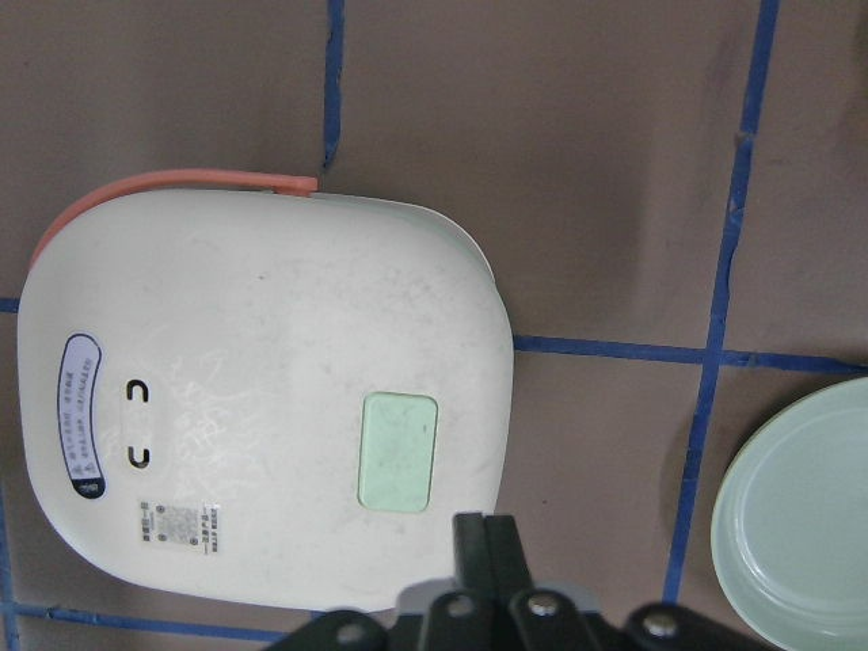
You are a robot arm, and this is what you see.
Prompt: I need the width of the button at 396,452.
Response: 1.0 in

